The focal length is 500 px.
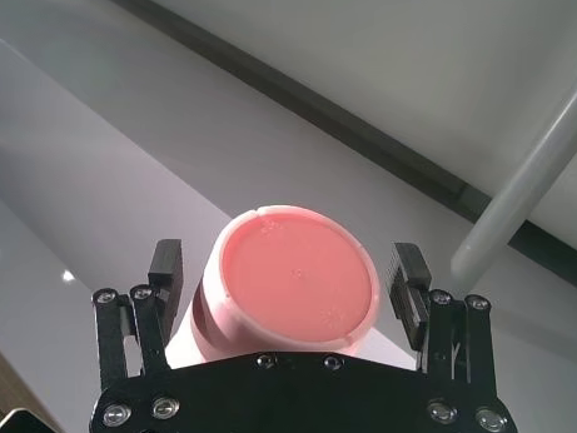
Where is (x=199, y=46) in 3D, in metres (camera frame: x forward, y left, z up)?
(1.178, 0.218, 0.415)

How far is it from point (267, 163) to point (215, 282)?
2.470ft

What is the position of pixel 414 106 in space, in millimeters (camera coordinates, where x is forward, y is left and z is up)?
(895, -226, 197)

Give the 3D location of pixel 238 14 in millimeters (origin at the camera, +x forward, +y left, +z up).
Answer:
(1049, 109, 440)

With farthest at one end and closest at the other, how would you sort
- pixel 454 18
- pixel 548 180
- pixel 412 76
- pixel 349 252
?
pixel 412 76, pixel 454 18, pixel 548 180, pixel 349 252

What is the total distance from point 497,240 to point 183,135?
1.794 feet

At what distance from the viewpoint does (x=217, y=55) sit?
1.160m

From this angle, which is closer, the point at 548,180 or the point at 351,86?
the point at 548,180

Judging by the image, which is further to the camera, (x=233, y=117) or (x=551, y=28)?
(x=233, y=117)

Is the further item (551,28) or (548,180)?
(551,28)

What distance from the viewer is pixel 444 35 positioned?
81.0 cm

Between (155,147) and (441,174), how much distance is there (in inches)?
21.47

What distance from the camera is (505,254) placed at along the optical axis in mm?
894

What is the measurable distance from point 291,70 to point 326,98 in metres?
0.100

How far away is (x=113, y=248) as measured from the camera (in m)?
1.054

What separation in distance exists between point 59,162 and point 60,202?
0.391ft

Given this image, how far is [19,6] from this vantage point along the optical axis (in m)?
1.108

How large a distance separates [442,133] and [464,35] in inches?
6.70

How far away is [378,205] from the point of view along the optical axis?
0.899 m

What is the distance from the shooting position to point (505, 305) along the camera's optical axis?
0.790 metres

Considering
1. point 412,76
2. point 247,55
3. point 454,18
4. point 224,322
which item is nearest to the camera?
point 224,322

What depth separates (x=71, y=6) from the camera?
3.839 feet

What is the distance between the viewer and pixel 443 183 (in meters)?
0.984
